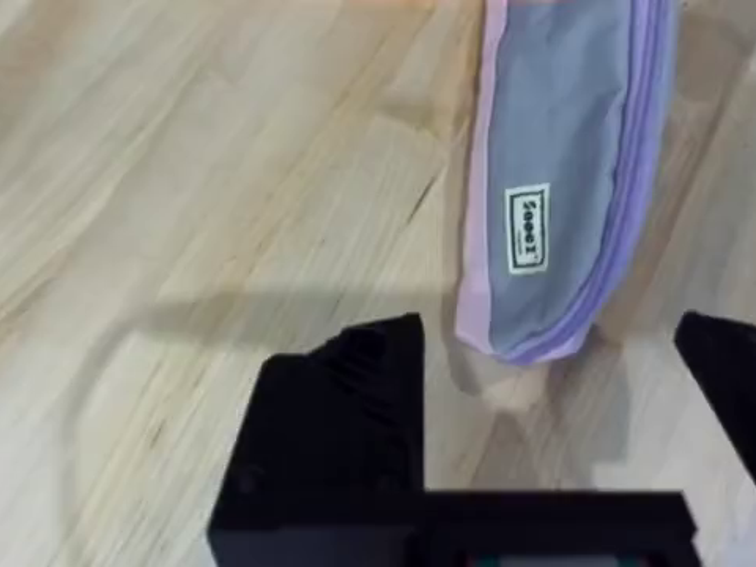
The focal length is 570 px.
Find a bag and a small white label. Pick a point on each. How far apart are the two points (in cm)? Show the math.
Bag: at (577, 54), depth ≈ 24.9 cm
Small white label: at (525, 197), depth ≈ 26.1 cm
Offset in the image plane ≈ 6.3 cm
Depth offset = 26.1 − 24.9 = 1.2 cm
Total distance = √(offset in the image plane² + depth offset²) = √(6.3² + 1.2²) = 6.4 cm
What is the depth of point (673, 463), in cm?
31.0
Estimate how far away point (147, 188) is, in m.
0.293
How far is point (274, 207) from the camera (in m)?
0.300
